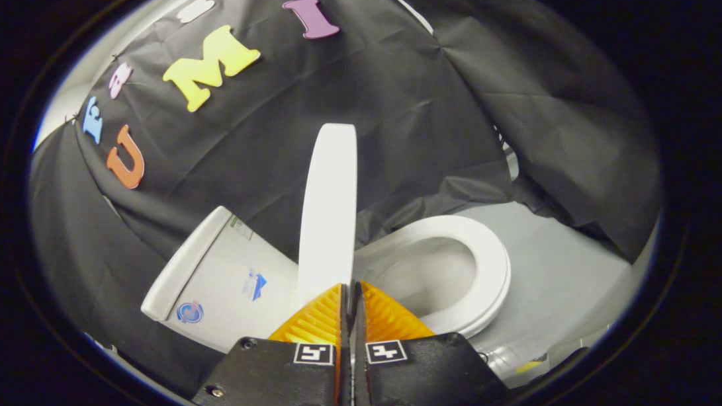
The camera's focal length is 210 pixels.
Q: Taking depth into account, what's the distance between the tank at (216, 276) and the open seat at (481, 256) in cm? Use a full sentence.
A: In the real scene, the tank at (216, 276) and the open seat at (481, 256) are separated by 50.9 cm, point to point.
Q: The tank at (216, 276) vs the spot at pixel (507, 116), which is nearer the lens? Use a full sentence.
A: Weighing the tank at (216, 276) against the spot at pixel (507, 116) for camera distance, the nearer is the tank at (216, 276).
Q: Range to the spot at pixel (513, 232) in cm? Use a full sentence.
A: Relative to the camera, the spot at pixel (513, 232) sits at a depth of 69.5 cm.
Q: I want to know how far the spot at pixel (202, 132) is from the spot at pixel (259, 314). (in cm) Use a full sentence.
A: The spot at pixel (202, 132) and the spot at pixel (259, 314) sit about 87.6 cm from each other.
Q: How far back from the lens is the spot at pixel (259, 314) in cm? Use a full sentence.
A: As far as I can tell, the spot at pixel (259, 314) is 34.5 cm from the camera.
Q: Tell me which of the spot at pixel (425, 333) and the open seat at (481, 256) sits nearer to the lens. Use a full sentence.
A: Of the open seat at (481, 256) and the spot at pixel (425, 333), the one nearer the lens is the spot at pixel (425, 333).
